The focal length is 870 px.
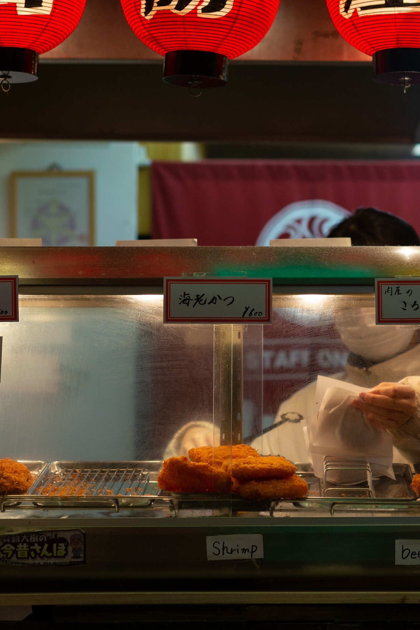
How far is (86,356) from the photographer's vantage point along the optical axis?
257cm

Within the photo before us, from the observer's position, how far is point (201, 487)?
2.39m

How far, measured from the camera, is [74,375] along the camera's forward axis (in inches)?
101

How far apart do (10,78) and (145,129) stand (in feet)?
7.68

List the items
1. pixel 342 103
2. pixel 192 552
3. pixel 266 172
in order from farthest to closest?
pixel 266 172 > pixel 342 103 > pixel 192 552

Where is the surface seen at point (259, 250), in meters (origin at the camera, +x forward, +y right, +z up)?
(2.42, 0.14, 0.18)

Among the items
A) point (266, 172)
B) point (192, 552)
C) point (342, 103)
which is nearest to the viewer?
point (192, 552)

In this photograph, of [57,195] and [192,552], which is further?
[57,195]

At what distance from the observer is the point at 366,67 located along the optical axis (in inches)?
183

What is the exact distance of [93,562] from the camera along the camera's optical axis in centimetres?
236

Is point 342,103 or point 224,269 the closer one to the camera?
point 224,269

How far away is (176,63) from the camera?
265 cm

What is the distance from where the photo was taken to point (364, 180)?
21.1 ft

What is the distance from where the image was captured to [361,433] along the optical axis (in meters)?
2.56

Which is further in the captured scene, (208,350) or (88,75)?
(88,75)

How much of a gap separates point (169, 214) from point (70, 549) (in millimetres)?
4397

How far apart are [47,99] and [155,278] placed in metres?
3.04

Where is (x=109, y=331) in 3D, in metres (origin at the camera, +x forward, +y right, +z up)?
(2.57, -0.29, -0.05)

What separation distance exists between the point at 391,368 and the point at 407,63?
3.08 ft

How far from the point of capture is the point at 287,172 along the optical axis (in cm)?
642

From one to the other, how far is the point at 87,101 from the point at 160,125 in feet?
1.52

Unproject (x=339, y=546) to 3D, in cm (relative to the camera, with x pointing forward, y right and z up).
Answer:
(232, 34, -60)

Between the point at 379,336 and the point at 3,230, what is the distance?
5.38 m
